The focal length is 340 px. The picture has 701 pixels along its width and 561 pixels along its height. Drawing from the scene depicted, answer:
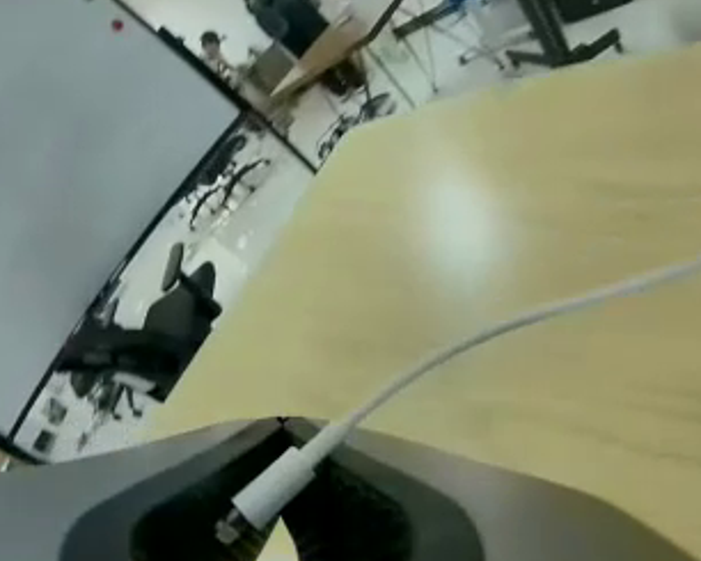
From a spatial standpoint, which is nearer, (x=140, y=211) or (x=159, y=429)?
(x=159, y=429)

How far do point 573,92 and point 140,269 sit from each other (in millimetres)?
3503

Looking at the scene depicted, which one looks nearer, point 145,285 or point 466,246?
point 466,246

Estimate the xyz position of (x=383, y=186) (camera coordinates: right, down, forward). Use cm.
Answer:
(4.0, -10.7, 39.1)

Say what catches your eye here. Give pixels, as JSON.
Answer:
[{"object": "cable", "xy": [601, 294]}]

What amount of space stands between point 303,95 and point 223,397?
4.408m

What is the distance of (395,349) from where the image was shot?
0.259 m

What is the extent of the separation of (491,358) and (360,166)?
12.72 inches

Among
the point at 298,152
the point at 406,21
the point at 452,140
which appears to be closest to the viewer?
the point at 452,140

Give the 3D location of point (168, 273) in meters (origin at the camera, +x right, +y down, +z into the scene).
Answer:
(-0.676, -0.018, 1.176)

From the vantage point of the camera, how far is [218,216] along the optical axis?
3.362 m

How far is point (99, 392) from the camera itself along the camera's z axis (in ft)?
7.887

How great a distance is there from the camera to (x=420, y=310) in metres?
0.265

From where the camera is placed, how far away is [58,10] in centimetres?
49.5

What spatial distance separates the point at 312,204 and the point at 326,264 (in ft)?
0.452

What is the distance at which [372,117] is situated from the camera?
6.862ft

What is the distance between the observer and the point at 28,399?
2.200 feet

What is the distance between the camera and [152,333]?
1082 millimetres
